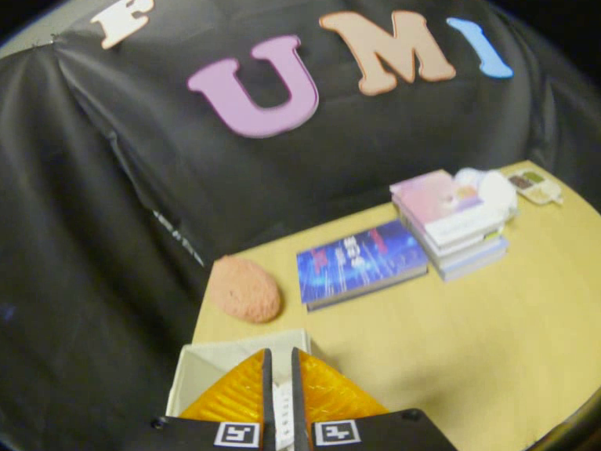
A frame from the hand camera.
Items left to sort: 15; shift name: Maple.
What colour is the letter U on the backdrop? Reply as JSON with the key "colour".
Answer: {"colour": "purple"}
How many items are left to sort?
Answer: 15 items
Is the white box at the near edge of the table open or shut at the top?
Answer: Open at the top
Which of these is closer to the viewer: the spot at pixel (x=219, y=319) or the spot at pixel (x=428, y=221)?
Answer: The spot at pixel (x=428, y=221)
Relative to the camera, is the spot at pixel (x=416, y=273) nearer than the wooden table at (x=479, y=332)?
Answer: No
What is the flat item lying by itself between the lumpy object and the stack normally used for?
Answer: It is a book, normally used for reading.
